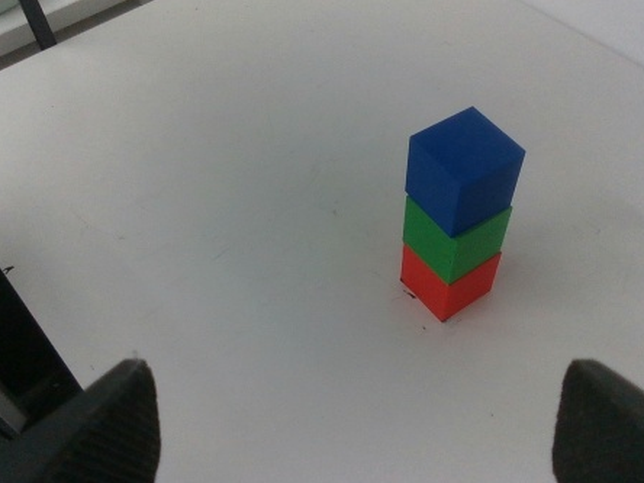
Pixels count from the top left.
Checking: how far is the spot at pixel (543,44) from the spot at pixel (274,19)? Answer in centimetres.
28.5 cm
Find the distance between the spot at pixel (74,473) and the spot at pixel (205,431). Answer in centimetres.
38.6 cm
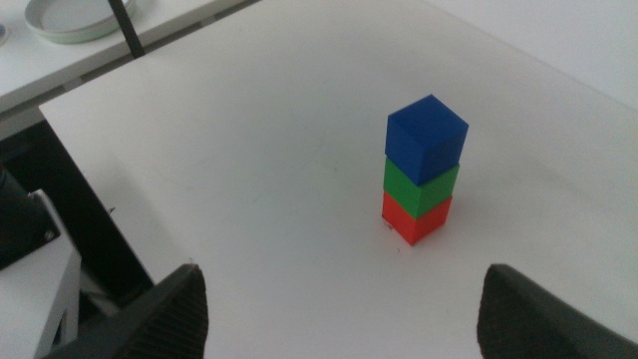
Checking: how far is the spot at pixel (175,47) from the spot at pixel (30,117)? Answer in centimetres.
24.8 cm
Find the distance between the spot at pixel (203,338) and the spot at pixel (278,184). Answer in centimetres.
43.1 cm
